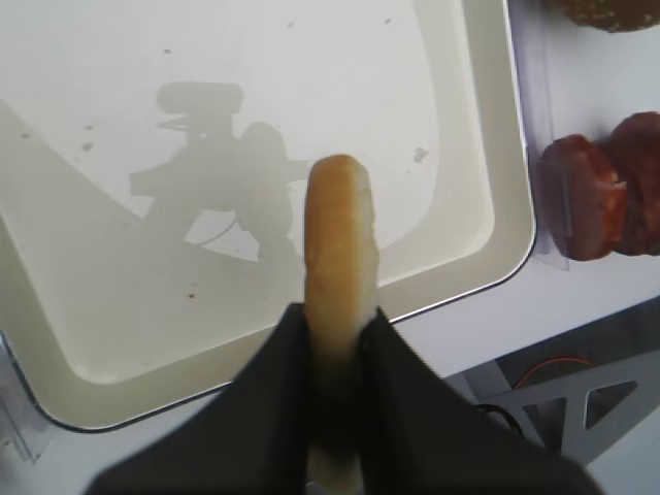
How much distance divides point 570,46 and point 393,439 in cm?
26.8

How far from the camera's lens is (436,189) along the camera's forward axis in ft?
0.899

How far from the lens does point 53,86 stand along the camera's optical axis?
22.0 cm

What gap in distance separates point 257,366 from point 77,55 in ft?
0.625

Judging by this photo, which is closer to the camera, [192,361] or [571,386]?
[192,361]

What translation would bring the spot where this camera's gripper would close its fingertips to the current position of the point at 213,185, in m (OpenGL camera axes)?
(-0.058, 0.047, -0.125)

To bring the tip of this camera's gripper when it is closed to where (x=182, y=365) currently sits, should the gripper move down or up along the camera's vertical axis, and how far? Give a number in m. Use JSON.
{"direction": "down", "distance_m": 0.045}

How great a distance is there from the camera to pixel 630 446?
370 mm

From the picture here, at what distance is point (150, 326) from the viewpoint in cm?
25.6

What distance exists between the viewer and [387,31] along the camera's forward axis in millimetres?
247

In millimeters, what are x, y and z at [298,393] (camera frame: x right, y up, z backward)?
(-6, -29, -86)

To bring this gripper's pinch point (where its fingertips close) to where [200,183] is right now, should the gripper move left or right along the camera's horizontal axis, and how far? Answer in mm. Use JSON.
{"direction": "left", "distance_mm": 64}

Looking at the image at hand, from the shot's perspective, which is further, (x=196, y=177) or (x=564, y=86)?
(x=564, y=86)

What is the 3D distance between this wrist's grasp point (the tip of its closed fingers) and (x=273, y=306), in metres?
0.152

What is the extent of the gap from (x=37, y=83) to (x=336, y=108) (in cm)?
13.3

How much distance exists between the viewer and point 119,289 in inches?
9.76

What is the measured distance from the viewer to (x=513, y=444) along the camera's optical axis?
0.062 meters

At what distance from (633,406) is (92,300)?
37.4 centimetres

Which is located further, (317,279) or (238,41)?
(238,41)

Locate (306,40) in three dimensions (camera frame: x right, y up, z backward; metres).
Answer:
(-0.012, 0.086, -0.240)

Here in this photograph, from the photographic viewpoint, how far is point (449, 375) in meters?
0.309

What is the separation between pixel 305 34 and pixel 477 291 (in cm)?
15.7

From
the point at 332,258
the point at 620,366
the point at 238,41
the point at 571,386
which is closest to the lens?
the point at 332,258

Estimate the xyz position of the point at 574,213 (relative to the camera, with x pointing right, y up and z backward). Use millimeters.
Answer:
(122, 5, -255)

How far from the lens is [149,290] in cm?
25.1

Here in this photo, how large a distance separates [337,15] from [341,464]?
201 mm

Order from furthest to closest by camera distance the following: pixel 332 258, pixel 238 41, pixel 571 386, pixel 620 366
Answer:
pixel 571 386 → pixel 620 366 → pixel 238 41 → pixel 332 258
